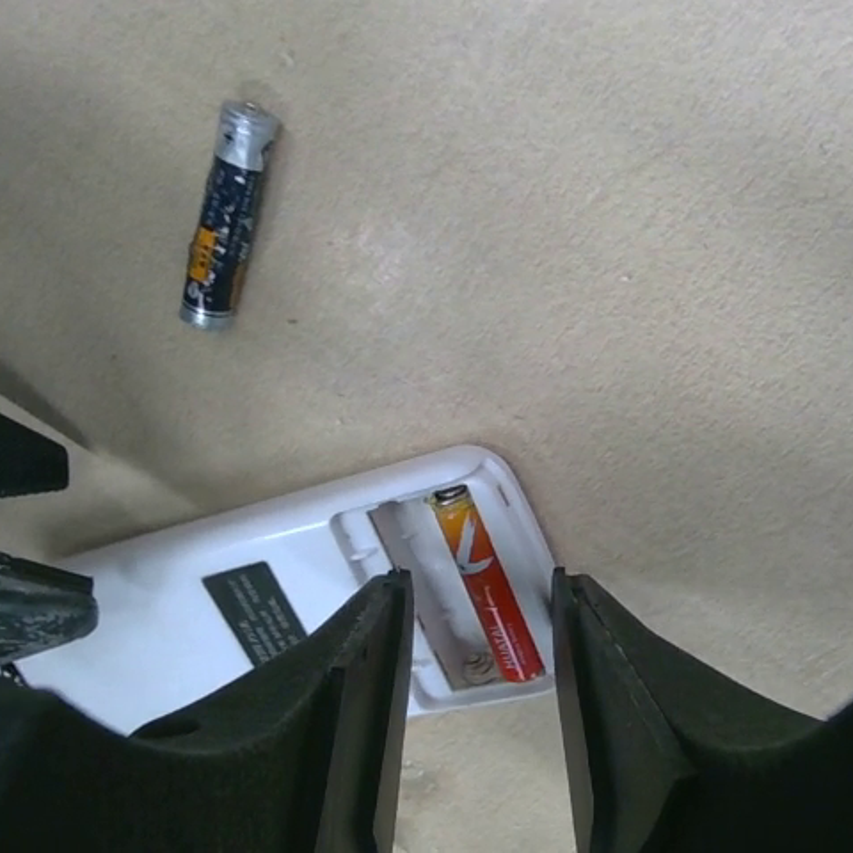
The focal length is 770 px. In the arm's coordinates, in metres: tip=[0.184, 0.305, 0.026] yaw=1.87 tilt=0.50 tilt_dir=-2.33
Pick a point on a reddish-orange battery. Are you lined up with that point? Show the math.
Reddish-orange battery: pixel (459, 519)
Going straight down, the gripper lands at: (490, 559)
Error right in the image ~ -0.007 m
Error up in the image ~ 0.008 m
Image right, in the arm's axes = (cos(yaw), sin(yaw)) = (cos(1.87), sin(1.87)) = (-0.295, 0.956)
Image up, in the arm's axes = (-sin(yaw), cos(yaw)) = (-0.956, -0.295)
Move = error right * image right + error up * image up = -0.007 * (-0.295, 0.956) + 0.008 * (-0.956, -0.295) = (-0.006, -0.009) m
New position = tip + move = (0.184, 0.305) + (-0.006, -0.009) = (0.178, 0.296) m
Distance to move = sqrt((-0.006)**2 + (-0.009)**2) = 0.011 m
Lined up (within 0.02 m)? 0.011 < 0.02, so yes
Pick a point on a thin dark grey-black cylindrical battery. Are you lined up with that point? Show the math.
Thin dark grey-black cylindrical battery: pixel (249, 128)
Going straight down, the gripper lands at: (490, 559)
Error right in the image ~ -0.042 m
Error up in the image ~ 0.080 m
Image right, in the arm's axes = (cos(yaw), sin(yaw)) = (cos(1.87), sin(1.87)) = (-0.295, 0.956)
Image up, in the arm's axes = (-sin(yaw), cos(yaw)) = (-0.956, -0.295)
Move = error right * image right + error up * image up = -0.042 * (-0.295, 0.956) + 0.080 * (-0.956, -0.295) = (-0.064, -0.064) m
New position = tip + move = (0.184, 0.305) + (-0.064, -0.064) = (0.120, 0.241) m
Distance to move = sqrt((-0.064)**2 + (-0.064)**2) = 0.091 m
Lined up (within 0.02 m)? 0.091 >= 0.02, so no
